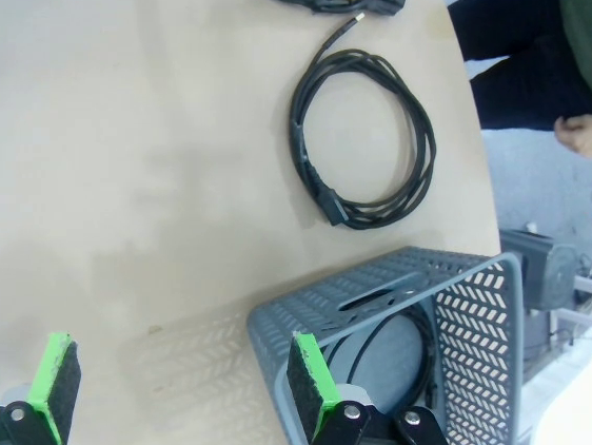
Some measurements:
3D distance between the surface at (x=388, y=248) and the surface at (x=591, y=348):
224.8 cm
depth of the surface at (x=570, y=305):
187.8 cm
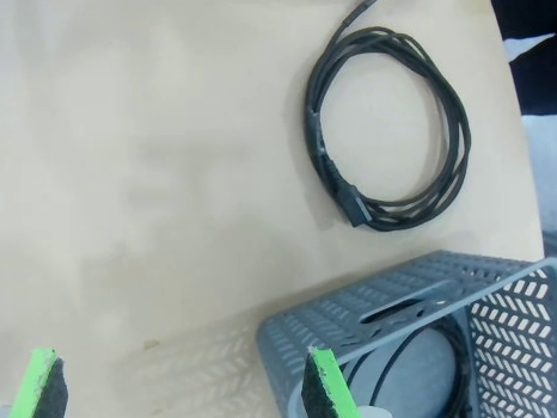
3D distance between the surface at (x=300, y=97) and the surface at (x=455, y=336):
26.2 cm
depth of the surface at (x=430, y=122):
36.9 cm
